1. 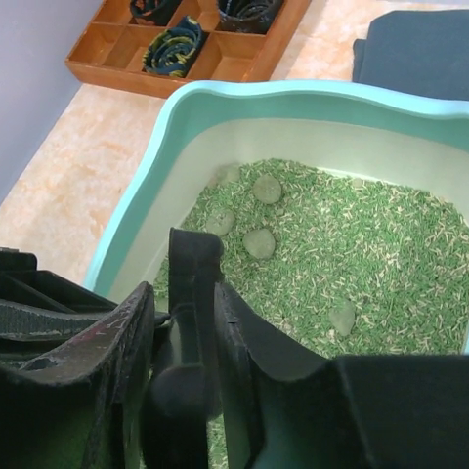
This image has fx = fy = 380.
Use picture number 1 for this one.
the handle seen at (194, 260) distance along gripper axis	25 mm
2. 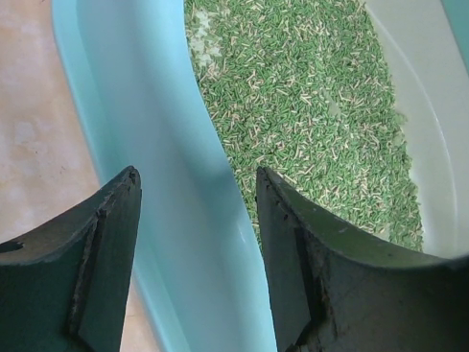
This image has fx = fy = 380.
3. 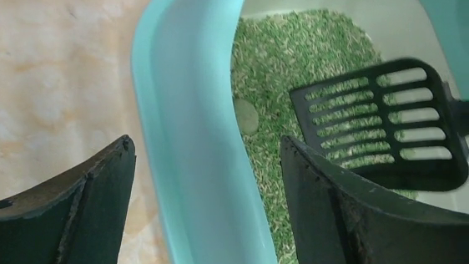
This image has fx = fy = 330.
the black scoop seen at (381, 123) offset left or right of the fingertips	right 131 mm
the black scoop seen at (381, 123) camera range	245 mm
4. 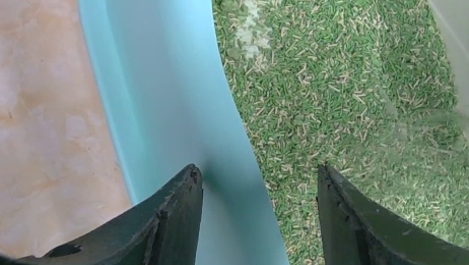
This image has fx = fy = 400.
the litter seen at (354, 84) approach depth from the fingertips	166 mm
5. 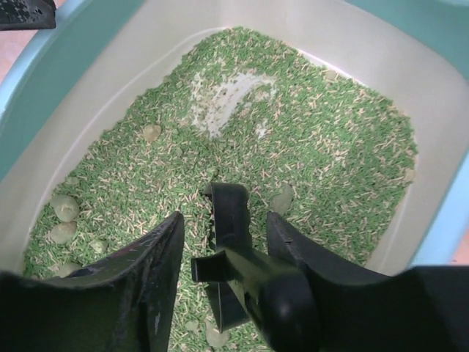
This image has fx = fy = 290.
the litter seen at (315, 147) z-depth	292 mm
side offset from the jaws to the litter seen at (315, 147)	right 87 mm
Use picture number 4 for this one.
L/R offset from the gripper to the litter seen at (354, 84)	right 81 mm
